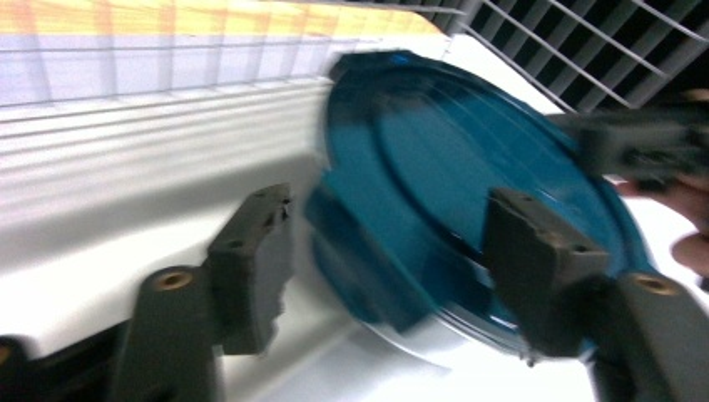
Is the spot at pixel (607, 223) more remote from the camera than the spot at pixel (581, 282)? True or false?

true

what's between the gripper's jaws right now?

a dark blue lid

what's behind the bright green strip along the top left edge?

that strip isn't green, it's a yellow-orange colour.

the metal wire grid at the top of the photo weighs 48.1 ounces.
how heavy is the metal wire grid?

it weighs 48.1 ounces.

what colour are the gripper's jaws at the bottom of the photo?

the jaws are black.

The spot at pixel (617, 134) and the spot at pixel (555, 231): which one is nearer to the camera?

spot at pixel (555, 231)

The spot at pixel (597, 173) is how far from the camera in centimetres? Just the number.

16.8

